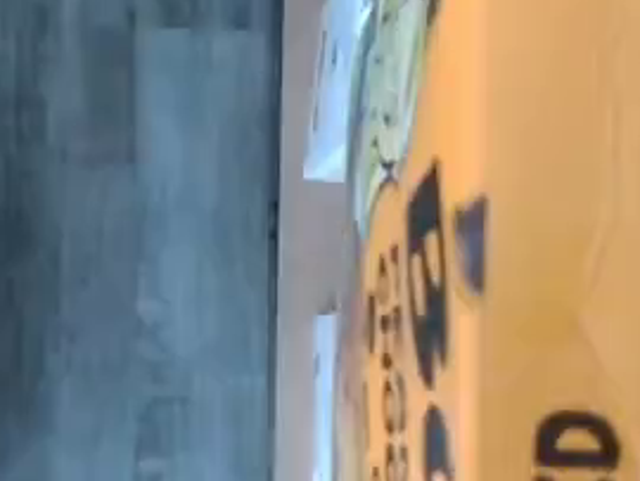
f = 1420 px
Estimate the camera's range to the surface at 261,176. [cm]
103 centimeters.

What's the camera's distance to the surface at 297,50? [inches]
38 inches.

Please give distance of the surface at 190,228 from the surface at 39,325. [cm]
13 centimeters.

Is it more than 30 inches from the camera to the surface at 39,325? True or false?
True.

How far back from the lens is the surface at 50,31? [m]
1.02 meters.

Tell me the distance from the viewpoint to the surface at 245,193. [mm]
1032 millimeters.

